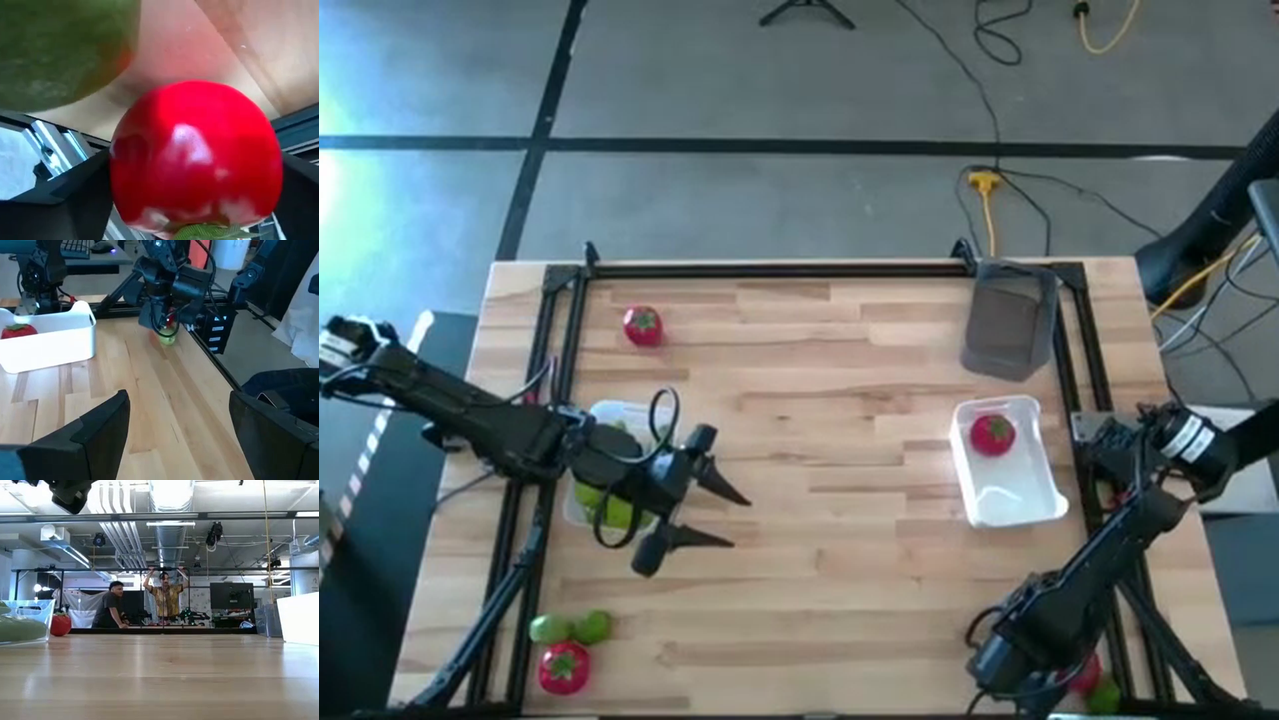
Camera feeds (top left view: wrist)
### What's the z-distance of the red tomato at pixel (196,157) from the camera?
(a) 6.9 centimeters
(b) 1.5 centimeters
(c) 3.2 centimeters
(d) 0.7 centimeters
(a) 6.9 centimeters

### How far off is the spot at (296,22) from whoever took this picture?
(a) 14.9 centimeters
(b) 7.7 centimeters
(b) 7.7 centimeters

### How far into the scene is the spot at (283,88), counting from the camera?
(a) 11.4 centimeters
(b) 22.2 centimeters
(a) 11.4 centimeters

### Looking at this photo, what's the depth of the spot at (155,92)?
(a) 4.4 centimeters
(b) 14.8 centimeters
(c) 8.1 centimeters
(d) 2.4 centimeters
(c) 8.1 centimeters

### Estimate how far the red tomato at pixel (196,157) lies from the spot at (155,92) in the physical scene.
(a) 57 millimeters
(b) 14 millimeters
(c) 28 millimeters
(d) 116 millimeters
(c) 28 millimeters

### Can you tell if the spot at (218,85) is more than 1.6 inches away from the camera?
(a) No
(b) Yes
(b) Yes

